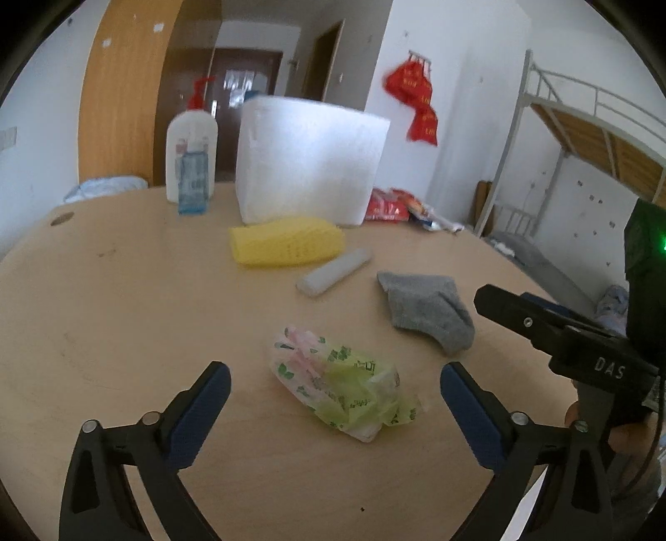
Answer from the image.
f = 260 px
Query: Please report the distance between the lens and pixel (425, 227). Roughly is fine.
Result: 40 cm
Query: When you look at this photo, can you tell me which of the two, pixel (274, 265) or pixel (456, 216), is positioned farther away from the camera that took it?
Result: Pixel (456, 216)
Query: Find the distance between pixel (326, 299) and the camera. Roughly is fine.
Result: 21 cm
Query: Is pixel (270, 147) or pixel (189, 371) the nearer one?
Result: Pixel (189, 371)
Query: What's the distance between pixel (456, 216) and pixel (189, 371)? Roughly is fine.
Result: 245 cm
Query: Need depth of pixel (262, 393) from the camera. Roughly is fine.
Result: 13 cm
